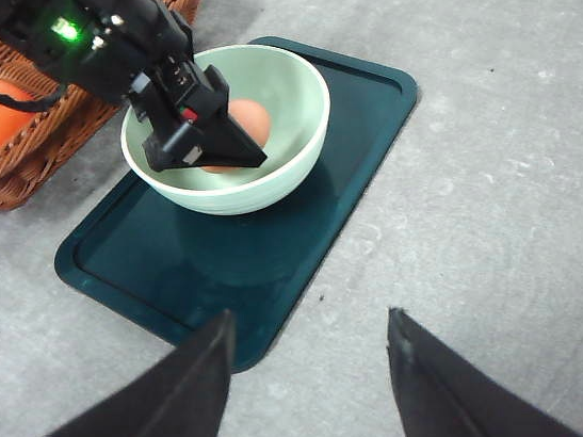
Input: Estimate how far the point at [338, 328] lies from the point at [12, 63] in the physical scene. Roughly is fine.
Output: About 16 inches apart.
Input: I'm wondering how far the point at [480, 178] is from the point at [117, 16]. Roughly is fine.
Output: It's about 10 inches.
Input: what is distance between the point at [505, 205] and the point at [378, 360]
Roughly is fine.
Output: It comes to 5 inches.
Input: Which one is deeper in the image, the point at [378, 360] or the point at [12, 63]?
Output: The point at [12, 63], by depth.
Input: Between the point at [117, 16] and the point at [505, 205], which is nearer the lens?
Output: The point at [117, 16] is closer.
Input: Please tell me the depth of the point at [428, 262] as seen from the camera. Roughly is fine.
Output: Approximately 12 inches.
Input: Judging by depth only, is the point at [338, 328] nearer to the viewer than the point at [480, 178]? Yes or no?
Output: yes
